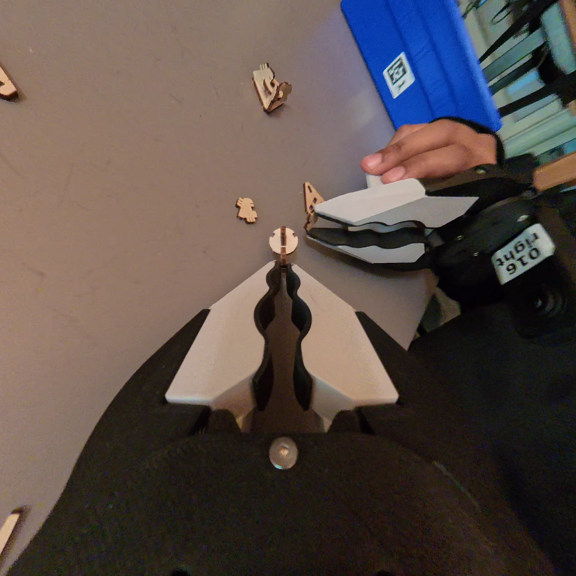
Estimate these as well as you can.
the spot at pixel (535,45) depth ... 1058 millimetres
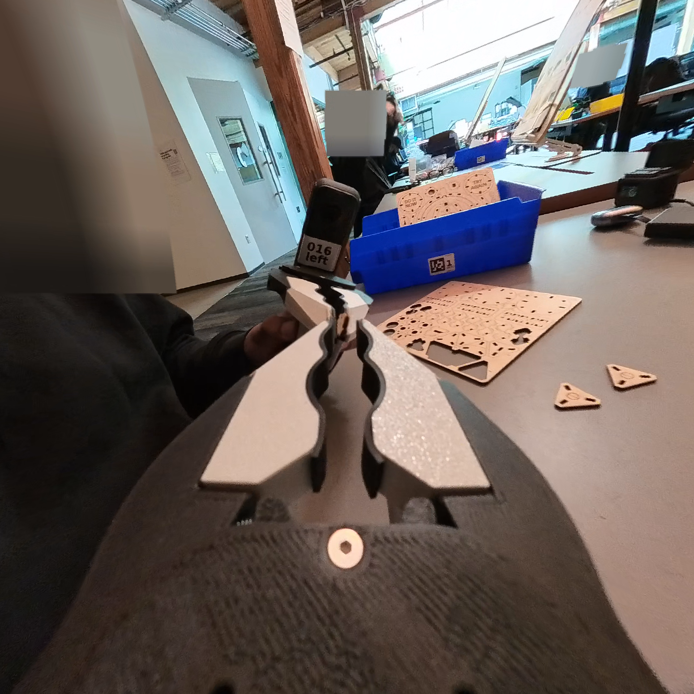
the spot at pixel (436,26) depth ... 4803 millimetres
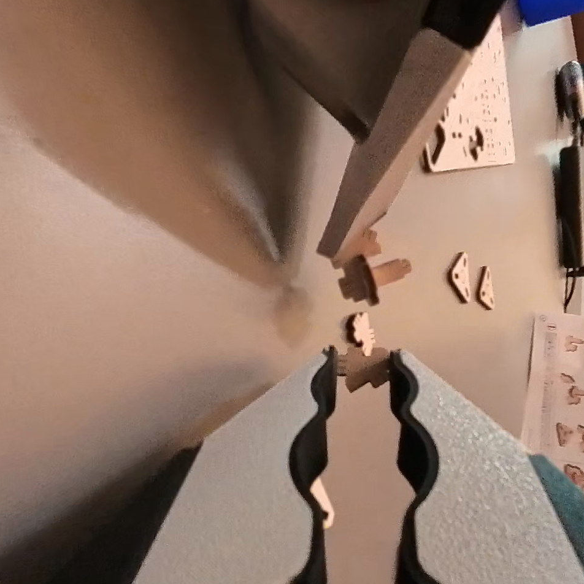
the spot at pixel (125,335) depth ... 120 millimetres
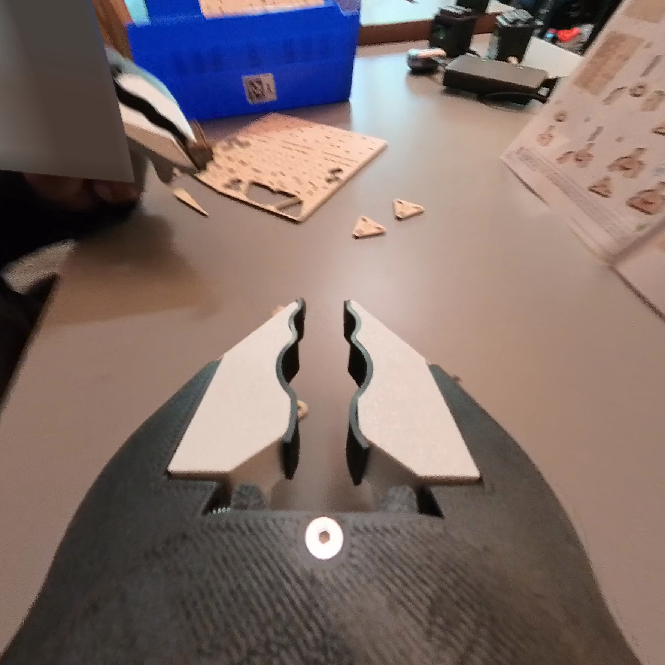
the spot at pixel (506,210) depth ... 288 millimetres
